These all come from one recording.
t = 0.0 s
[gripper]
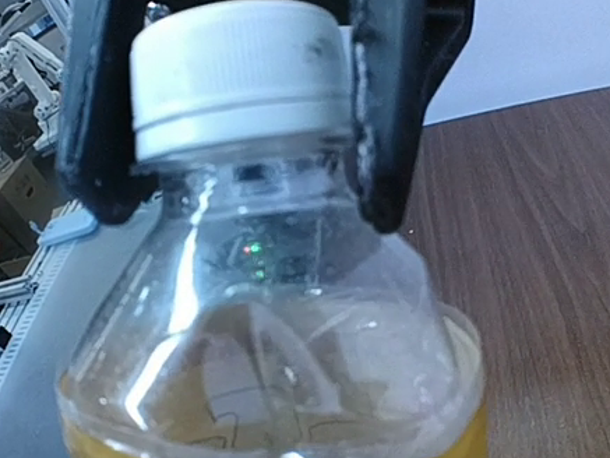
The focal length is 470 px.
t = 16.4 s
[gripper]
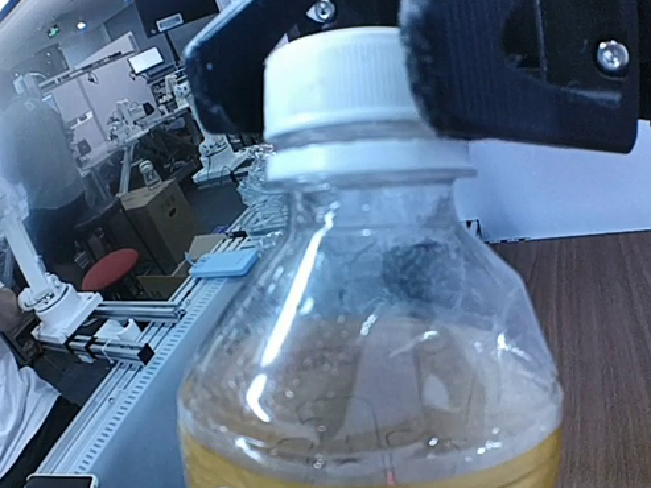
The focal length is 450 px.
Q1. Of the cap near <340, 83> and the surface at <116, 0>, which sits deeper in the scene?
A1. surface at <116, 0>

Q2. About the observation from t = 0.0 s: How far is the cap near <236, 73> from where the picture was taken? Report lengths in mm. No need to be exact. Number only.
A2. 49

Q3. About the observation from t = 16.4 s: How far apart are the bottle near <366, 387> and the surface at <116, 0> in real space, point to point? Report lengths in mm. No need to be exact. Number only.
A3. 4708

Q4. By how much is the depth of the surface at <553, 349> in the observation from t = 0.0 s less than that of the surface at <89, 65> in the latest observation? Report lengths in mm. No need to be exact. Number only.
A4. 2865

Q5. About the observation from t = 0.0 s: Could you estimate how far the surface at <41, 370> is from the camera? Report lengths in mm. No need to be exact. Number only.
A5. 544

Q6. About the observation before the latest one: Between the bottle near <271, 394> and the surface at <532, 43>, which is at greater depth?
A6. surface at <532, 43>

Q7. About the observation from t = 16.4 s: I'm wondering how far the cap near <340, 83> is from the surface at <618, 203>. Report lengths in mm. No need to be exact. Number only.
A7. 697

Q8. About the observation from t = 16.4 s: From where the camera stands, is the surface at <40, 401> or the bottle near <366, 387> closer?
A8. bottle near <366, 387>

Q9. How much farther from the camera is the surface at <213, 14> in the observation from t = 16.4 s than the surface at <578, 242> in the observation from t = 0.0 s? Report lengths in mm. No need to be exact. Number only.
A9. 342

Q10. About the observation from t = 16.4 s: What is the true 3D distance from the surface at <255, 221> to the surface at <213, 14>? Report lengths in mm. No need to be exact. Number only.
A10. 432

